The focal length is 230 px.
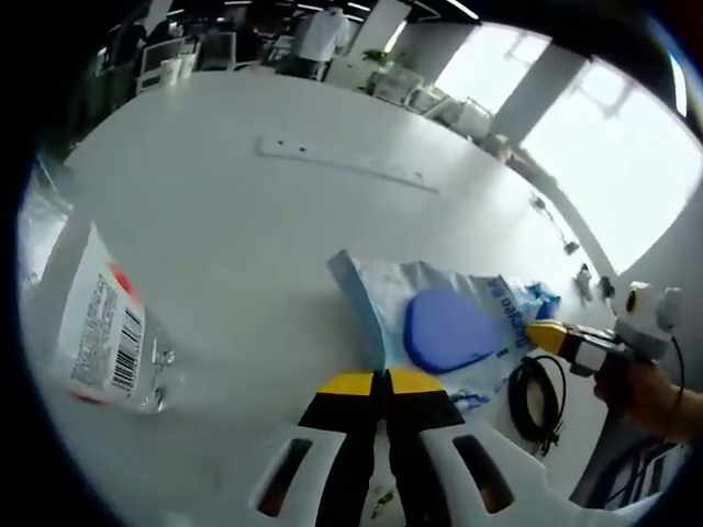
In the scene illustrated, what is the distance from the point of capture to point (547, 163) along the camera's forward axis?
5.715 feet

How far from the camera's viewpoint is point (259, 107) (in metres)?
0.324

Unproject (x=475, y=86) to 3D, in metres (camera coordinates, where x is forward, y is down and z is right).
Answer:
(2.414, -2.764, 1.504)

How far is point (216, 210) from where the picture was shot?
0.172 m

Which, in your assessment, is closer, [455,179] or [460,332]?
[460,332]

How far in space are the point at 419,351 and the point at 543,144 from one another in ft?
9.123

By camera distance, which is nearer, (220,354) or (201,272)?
(220,354)

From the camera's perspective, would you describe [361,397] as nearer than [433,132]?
Yes

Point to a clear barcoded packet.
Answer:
(108, 340)

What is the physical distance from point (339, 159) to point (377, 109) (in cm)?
43.9

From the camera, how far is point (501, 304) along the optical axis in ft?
0.680

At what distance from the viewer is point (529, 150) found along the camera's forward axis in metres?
1.901

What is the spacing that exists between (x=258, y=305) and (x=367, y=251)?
0.367 feet

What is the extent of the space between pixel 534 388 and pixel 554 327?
0.309 feet

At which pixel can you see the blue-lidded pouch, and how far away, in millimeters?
(444, 329), 160 millimeters

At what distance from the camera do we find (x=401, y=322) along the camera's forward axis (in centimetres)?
15.4

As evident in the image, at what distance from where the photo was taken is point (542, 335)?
0.186 m

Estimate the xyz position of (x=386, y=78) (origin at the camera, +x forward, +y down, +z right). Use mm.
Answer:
(2146, -2376, 146)

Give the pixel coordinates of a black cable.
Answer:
(535, 395)

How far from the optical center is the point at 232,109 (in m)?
0.288

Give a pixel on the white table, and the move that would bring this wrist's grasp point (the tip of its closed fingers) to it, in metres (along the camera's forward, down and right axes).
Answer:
(253, 220), offset (0.059, -0.096, -0.105)
